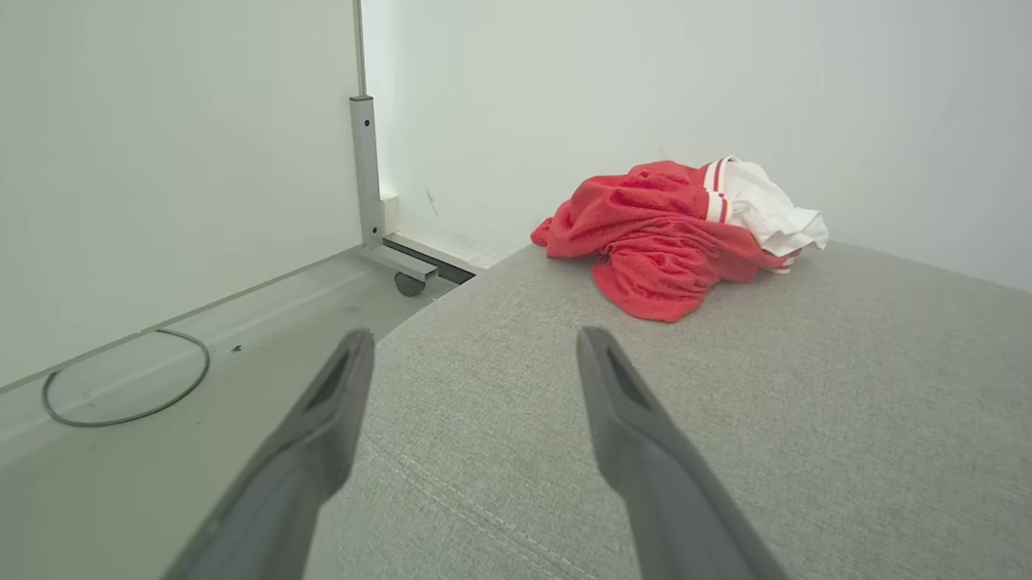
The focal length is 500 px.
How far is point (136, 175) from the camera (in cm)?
67.9
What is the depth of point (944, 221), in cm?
56.2
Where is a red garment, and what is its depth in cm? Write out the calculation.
Location: (629, 217)
Endpoints: (612, 300), (712, 194)
Apparent size = sqrt((712 - 612)^2 + (300 - 194)^2) = 146 px
Real size: about 10.6 cm
Distance = focal length * real size / apparent size = 500 * 10.6 / 146 = 36.3 cm
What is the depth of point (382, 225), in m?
1.049
